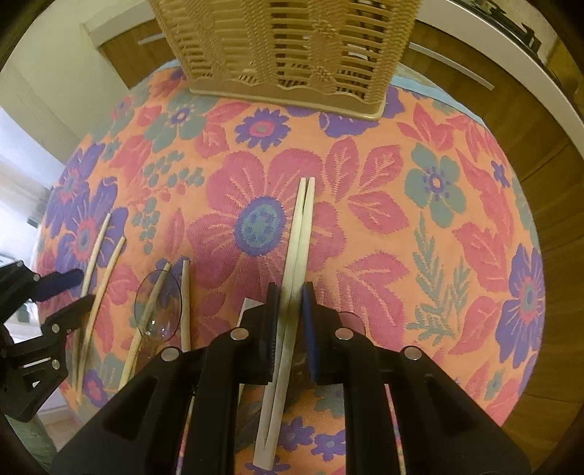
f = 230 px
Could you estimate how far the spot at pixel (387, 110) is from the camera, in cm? 16.1 centimeters
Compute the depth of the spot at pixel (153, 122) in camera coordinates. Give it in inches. 6.6 inches
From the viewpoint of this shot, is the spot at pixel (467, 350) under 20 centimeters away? Yep
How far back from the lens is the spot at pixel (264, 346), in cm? 7.4 centimeters
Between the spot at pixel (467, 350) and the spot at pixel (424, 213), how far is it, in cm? 10.9 centimeters
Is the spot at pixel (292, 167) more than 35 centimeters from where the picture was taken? Nope
